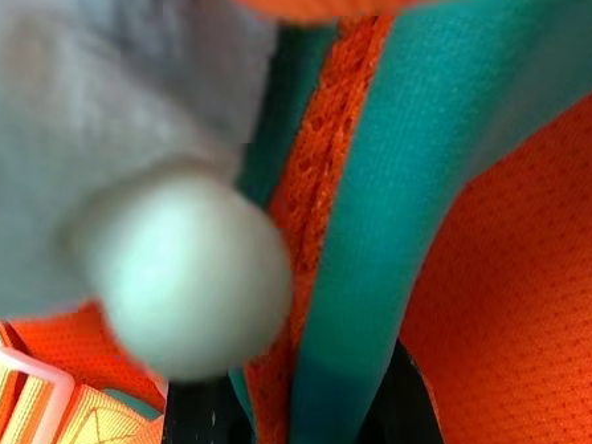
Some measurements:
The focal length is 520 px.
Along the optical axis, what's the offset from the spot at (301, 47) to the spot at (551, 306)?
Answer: It's 0.056 m farther away.
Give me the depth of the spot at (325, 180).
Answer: The spot at (325, 180) sits about 0.062 m away.
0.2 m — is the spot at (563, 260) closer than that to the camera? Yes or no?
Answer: yes
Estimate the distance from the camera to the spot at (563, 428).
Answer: Approximately 0.119 m.
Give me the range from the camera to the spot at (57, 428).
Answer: It's 0.128 m away.
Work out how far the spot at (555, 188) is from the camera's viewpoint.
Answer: Approximately 0.113 m.
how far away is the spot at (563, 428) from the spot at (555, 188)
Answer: Best guess: 0.053 m.
